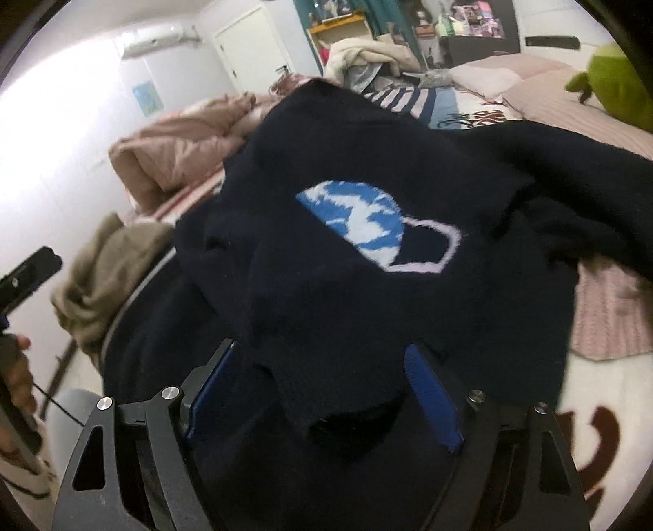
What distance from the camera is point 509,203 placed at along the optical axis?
0.14 meters

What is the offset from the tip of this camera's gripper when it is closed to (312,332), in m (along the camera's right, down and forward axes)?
(-0.007, -0.004, 0.016)

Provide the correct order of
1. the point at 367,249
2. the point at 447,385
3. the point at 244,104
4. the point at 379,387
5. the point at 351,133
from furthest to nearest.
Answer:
the point at 244,104
the point at 351,133
the point at 367,249
the point at 379,387
the point at 447,385

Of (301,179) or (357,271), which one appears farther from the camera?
(301,179)

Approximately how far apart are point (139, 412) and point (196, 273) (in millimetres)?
179

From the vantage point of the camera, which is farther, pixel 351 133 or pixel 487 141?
pixel 351 133

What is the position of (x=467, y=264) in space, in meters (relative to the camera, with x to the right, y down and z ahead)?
(0.084, -0.007, 0.129)

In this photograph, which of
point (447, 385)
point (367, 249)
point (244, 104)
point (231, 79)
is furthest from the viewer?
point (231, 79)

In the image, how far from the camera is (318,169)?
0.841ft

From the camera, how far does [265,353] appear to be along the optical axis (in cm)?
14.7

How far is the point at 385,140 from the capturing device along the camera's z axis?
23.7 cm

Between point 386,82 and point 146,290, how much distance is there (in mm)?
1874

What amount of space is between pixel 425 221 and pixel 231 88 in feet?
12.54

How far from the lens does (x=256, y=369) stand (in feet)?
0.48

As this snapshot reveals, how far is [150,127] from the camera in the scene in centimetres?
57.4

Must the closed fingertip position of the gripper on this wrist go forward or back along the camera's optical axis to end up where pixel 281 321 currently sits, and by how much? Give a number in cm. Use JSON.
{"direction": "forward", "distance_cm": 2.6}

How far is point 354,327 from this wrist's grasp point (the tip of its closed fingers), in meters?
0.02

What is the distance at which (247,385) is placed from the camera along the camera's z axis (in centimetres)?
14.0

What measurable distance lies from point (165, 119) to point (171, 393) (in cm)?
94.7

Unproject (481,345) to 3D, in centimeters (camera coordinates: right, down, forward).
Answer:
(8.2, 3.5, 10.6)

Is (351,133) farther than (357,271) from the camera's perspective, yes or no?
Yes

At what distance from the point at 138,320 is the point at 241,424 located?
0.641 ft

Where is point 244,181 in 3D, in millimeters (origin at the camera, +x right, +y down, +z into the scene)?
(-93, -116, 279)

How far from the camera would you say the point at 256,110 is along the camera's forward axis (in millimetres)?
889

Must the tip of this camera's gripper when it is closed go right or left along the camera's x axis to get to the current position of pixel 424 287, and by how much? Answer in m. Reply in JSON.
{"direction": "right", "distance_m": 0.058}

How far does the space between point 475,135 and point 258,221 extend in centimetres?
25.2

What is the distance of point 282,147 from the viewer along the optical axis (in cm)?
26.9
